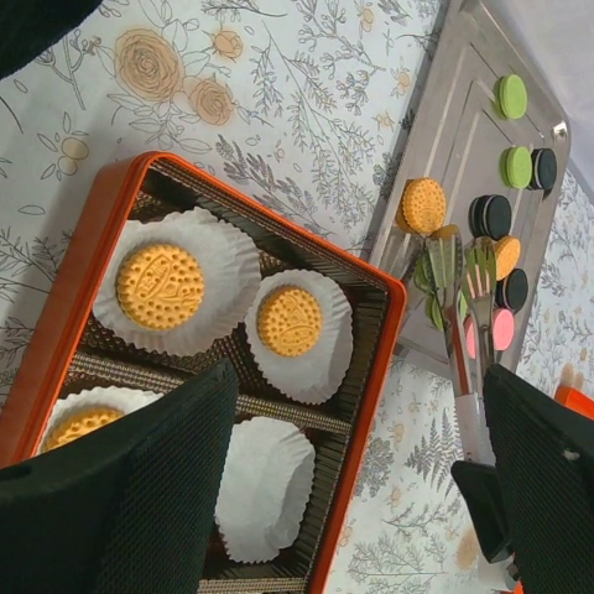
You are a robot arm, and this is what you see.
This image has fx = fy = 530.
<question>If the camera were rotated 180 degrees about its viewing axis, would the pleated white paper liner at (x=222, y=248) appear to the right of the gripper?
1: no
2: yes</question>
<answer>2</answer>
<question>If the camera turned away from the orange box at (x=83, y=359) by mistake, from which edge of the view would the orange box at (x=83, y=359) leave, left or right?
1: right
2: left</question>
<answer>2</answer>
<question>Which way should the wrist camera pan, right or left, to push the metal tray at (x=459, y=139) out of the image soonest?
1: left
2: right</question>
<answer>1</answer>
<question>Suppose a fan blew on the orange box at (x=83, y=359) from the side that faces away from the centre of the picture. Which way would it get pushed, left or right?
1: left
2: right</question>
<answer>2</answer>
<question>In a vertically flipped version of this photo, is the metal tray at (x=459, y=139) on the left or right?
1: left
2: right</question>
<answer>2</answer>
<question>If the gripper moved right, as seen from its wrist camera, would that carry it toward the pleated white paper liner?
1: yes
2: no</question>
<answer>2</answer>
